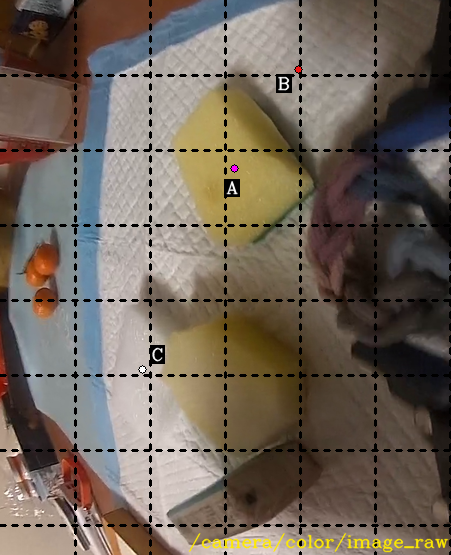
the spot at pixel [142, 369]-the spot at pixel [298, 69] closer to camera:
spot at pixel [298, 69]
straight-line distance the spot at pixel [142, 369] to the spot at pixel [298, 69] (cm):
18
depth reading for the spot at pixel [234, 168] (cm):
12
